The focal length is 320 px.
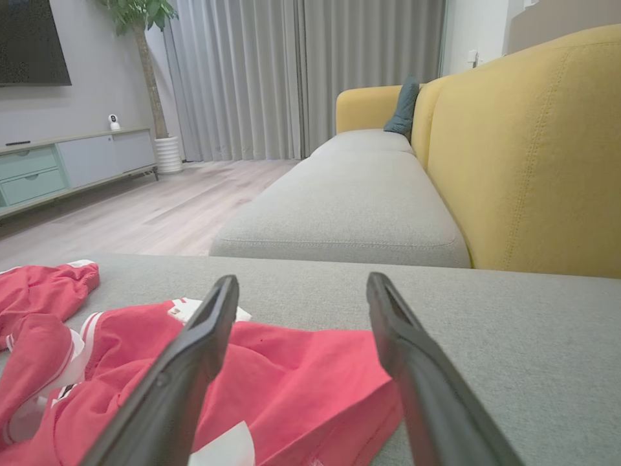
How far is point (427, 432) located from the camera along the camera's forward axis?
6.0 cm

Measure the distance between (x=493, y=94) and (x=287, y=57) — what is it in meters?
3.392

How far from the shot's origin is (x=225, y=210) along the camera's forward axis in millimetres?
2054

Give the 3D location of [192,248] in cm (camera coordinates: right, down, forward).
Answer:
(-56.3, 7.6, 149.6)

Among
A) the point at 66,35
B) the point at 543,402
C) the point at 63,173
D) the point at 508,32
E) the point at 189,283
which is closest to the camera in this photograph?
the point at 543,402

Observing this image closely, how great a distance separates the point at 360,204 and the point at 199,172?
118.86 inches

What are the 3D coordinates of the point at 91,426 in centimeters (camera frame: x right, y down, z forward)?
(-11.8, 10.4, 15.6)

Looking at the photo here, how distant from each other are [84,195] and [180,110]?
5.745 ft

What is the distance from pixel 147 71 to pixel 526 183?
12.077 ft

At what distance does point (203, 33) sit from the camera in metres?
3.648

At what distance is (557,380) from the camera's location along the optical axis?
0.796ft

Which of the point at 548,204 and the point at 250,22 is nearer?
the point at 548,204

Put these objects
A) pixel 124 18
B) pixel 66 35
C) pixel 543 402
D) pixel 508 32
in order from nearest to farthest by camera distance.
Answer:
pixel 543 402 < pixel 508 32 < pixel 66 35 < pixel 124 18

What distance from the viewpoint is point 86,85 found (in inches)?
106.55

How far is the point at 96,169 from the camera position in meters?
2.411

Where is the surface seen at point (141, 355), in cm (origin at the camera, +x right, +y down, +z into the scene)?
(-15.4, 11.1, 27.4)

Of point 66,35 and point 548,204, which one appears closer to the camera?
point 548,204

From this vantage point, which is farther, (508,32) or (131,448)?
(508,32)

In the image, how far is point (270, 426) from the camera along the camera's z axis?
0.172m

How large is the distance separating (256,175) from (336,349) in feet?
9.548

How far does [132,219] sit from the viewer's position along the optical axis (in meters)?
1.983

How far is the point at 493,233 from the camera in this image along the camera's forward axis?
570 millimetres

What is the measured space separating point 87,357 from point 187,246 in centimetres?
132.3
